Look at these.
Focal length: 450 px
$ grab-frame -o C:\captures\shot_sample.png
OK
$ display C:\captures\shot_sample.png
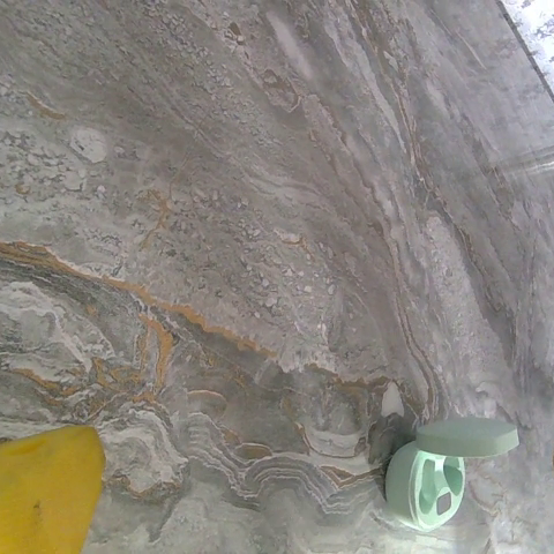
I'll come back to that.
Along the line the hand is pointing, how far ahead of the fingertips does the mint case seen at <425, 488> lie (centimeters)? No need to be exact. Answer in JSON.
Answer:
{"estimate_cm": 8}
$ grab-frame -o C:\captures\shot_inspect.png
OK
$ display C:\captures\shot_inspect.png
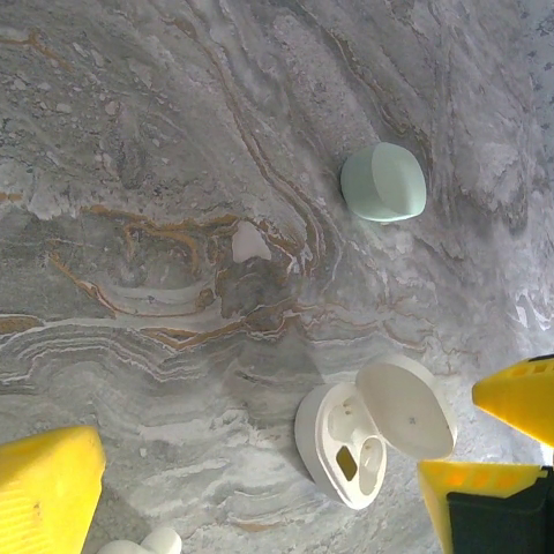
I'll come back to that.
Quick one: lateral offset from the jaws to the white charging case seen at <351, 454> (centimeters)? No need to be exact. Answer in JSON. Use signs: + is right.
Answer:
{"right_cm": 1}
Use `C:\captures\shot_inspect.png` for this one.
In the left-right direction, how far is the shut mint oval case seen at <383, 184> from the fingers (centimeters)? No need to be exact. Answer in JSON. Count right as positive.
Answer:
{"right_cm": 3}
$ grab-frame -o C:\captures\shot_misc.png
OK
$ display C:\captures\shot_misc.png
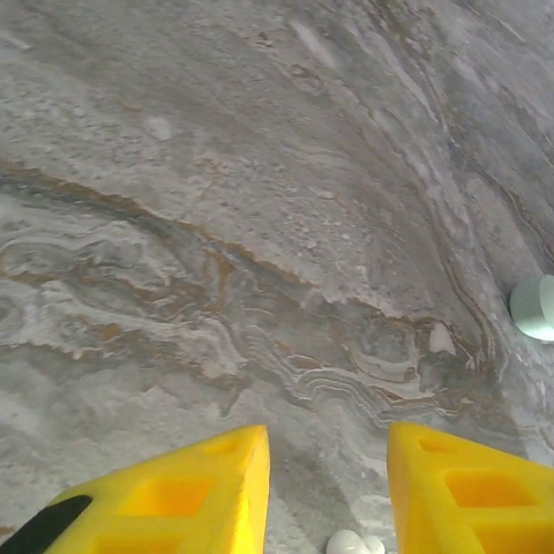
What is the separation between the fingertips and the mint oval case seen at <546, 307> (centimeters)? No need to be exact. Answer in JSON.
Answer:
{"estimate_cm": 24}
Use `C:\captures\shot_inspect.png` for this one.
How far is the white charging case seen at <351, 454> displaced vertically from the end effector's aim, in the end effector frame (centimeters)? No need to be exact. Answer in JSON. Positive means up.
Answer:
{"up_cm": -8}
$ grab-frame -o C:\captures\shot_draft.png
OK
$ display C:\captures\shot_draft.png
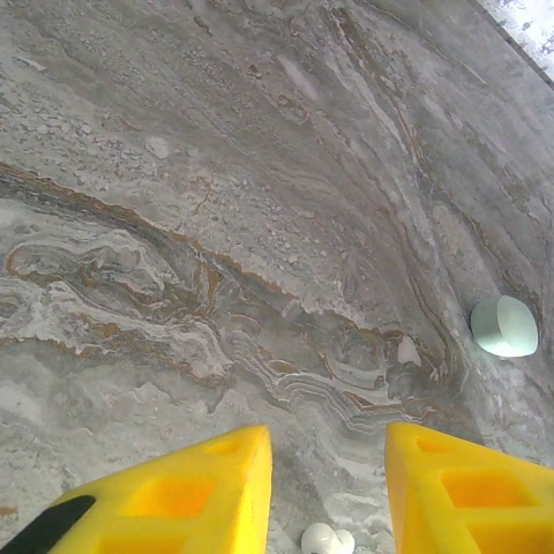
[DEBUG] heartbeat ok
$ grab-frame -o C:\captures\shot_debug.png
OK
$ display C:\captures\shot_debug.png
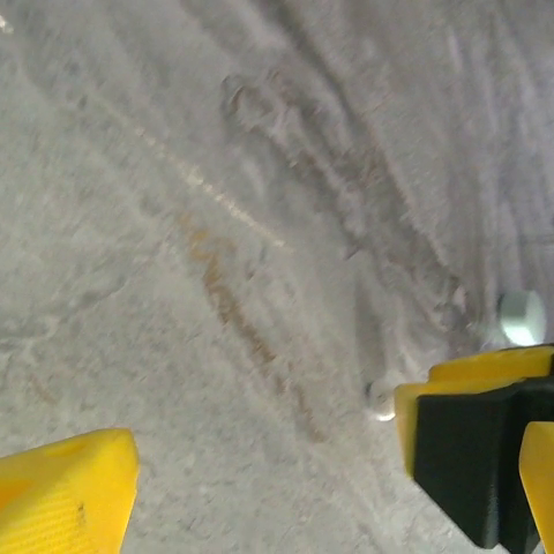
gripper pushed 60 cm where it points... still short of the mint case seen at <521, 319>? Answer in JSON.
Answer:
{"estimate": false}
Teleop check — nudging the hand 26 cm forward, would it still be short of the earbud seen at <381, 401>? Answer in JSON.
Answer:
{"estimate": false}
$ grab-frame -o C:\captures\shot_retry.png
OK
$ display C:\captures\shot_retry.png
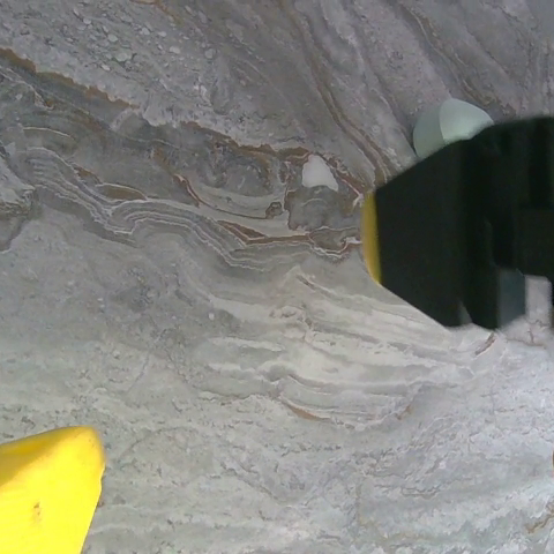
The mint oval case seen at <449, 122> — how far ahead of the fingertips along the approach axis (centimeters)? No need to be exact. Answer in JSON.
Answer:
{"estimate_cm": 20}
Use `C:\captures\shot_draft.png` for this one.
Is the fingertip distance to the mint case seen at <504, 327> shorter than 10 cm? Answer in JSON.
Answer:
{"estimate": false}
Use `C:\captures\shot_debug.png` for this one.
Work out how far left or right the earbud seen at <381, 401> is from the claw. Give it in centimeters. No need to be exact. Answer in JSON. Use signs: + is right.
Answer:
{"right_cm": 3}
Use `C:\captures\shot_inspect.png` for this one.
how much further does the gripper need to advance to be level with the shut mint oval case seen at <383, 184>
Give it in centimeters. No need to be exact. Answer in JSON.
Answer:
{"estimate_cm": 17}
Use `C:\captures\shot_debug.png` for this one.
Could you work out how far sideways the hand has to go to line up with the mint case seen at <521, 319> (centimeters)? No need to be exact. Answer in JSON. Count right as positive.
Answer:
{"right_cm": 16}
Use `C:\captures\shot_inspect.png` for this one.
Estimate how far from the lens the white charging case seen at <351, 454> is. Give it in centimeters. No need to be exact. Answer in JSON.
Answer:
{"estimate_cm": 20}
